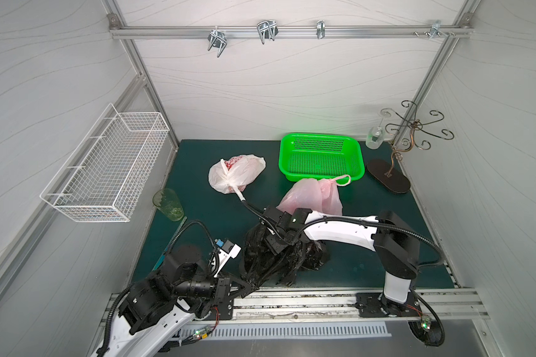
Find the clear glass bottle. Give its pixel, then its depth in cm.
(376, 137), 98.3 cm
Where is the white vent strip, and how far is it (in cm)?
(201, 331), 69.4 cm
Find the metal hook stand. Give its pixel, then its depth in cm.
(378, 170), 109.7 cm
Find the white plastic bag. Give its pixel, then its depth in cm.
(231, 175), 95.1 cm
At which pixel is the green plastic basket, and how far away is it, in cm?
(302, 155), 118.1 cm
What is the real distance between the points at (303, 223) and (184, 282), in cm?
30.7
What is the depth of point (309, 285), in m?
0.801
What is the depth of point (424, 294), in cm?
78.7
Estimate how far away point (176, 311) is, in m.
0.619
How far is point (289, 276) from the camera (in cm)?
74.5
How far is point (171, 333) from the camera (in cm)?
60.1
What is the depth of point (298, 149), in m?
1.193
